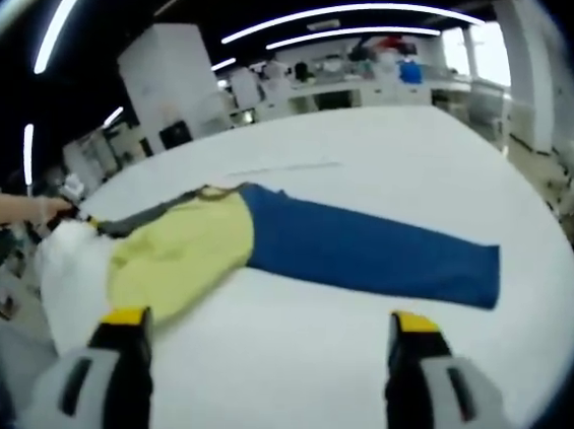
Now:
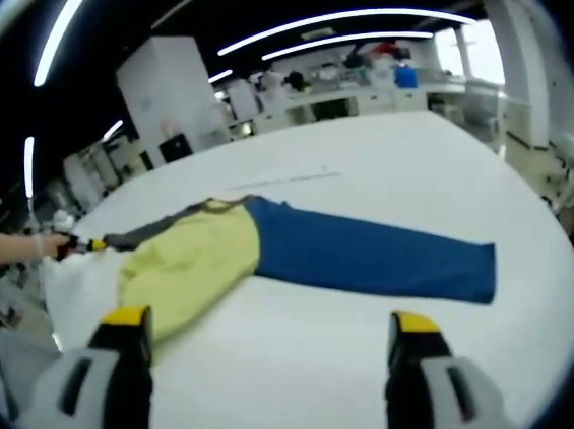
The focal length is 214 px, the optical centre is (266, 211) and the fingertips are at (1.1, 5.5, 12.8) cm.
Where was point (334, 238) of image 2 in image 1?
[332, 231]
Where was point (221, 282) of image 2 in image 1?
[213, 272]
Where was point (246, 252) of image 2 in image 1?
[239, 241]
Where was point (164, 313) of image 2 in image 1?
[157, 305]
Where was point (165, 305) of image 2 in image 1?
[156, 295]
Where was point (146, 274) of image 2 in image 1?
[137, 262]
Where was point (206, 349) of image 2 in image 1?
[197, 342]
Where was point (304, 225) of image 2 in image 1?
[301, 216]
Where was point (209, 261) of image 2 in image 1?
[202, 250]
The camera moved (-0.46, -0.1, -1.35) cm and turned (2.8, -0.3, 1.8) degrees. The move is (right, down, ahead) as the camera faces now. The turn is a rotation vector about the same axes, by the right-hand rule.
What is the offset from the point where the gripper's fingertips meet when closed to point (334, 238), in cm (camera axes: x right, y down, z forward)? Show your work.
Same point in image 1: (332, 231)
Lens distortion: small
Without the rotation = (332, 231) rotated by (-2.8, 0.3, -1.8) degrees = (334, 240)
Disparity in y = 240 - 238 = 2 px, too small to triangulate
Estimated depth ≈ 27.8 cm
Right of the camera ≈ 9.3 cm
Down from the camera ≈ 3.7 cm
From the fingertips = (right, down, depth) - fingertips = (9.3, 3.7, 27.8) - (1.1, 5.5, 12.8) = (8.2, -1.8, 15.0) cm
Would the fingertips close on that exact spot? no
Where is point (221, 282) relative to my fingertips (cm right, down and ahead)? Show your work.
Same point in image 1: (213, 272)
Lens distortion: small
Without the rotation = (213, 272) rotated by (-2.8, 0.3, -1.8) degrees = (216, 285)
Disparity in x = 216 - 221 = -5 px, too small to triangulate
Estimated depth ≈ 26.3 cm
Right of the camera ≈ -5.8 cm
Down from the camera ≈ 9.2 cm
From the fingertips = (right, down, depth) - fingertips = (-5.8, 9.2, 26.3) - (1.1, 5.5, 12.8) = (-6.9, 3.7, 13.5) cm
Would the fingertips close on that exact spot? no
